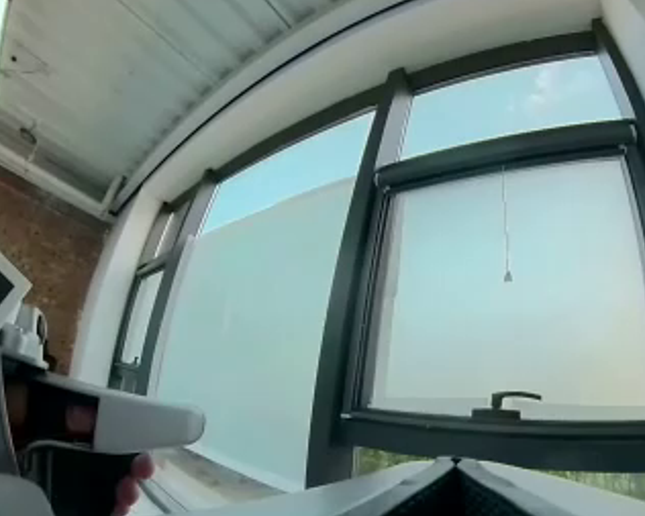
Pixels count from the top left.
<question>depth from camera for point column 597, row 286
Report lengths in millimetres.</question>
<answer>537 mm</answer>
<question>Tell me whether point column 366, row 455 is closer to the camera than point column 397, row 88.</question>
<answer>yes</answer>
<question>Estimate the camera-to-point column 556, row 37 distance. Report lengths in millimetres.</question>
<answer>948 mm</answer>
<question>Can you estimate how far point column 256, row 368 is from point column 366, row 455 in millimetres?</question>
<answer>619 mm</answer>
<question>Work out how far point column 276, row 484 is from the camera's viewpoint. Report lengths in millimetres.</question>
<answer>968 mm</answer>
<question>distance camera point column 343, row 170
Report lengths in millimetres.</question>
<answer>1423 mm</answer>
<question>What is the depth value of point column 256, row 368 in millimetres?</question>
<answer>1254 mm</answer>
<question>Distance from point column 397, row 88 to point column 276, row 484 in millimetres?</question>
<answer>1644 mm</answer>
